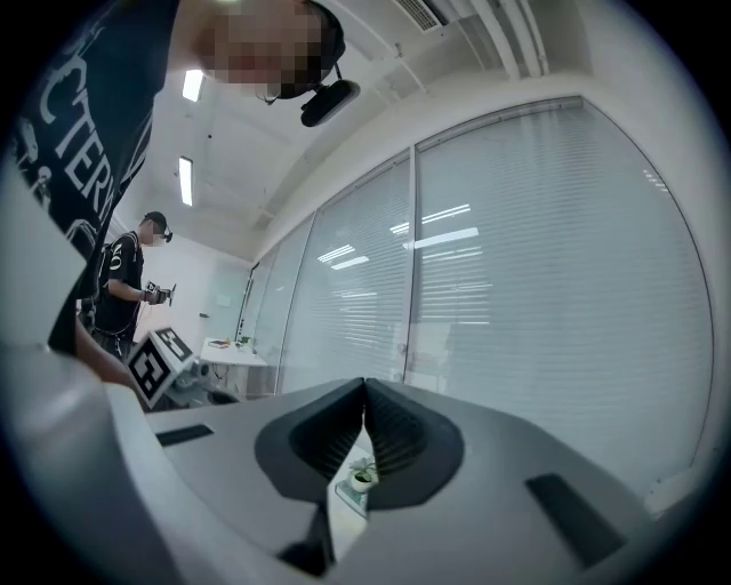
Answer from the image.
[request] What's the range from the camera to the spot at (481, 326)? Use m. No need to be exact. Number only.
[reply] 0.5
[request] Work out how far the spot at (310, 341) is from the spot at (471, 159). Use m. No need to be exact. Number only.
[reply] 1.3
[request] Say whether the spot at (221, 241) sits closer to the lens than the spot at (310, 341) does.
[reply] no
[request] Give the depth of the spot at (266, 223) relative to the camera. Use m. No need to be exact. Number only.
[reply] 3.5
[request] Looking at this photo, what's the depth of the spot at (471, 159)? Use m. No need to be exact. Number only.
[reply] 0.6
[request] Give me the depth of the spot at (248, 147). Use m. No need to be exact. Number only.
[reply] 1.8
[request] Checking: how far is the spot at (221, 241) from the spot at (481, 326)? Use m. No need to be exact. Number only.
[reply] 4.6
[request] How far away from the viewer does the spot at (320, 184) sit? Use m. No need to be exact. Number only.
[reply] 1.8
